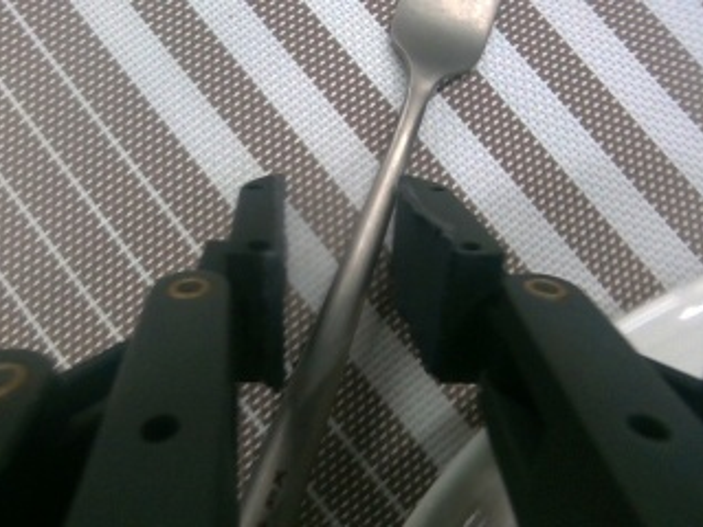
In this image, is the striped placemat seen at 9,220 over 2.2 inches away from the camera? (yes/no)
Yes
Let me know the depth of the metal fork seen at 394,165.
4.3 inches
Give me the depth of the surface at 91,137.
4.1 inches
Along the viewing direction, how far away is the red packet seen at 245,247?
No red packet in view, so I can't say.
